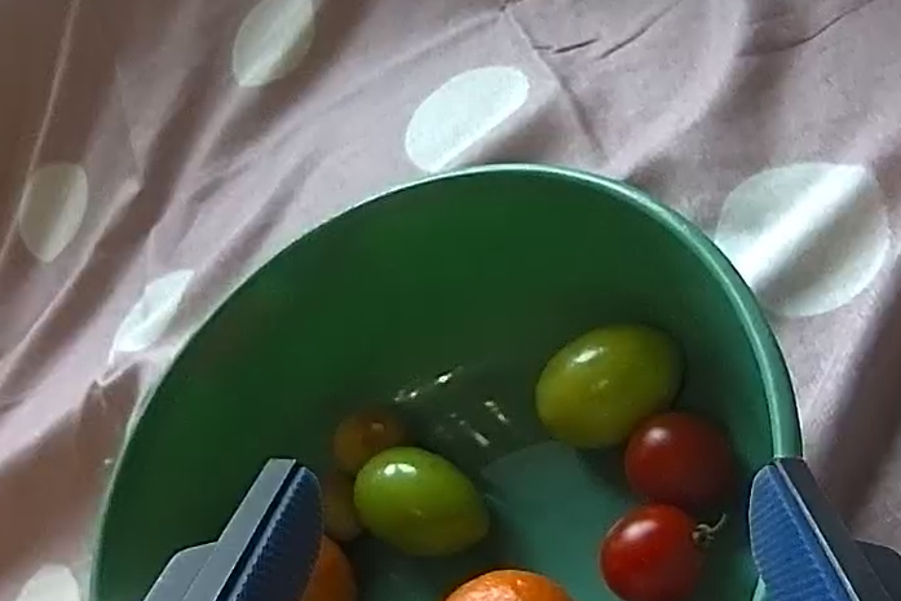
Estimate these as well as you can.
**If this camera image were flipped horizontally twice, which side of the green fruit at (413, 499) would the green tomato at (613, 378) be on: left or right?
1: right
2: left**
1

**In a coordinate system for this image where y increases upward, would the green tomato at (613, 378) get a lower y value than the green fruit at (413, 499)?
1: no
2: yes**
1

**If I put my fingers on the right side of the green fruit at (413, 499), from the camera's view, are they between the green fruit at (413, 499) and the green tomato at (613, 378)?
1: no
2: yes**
2

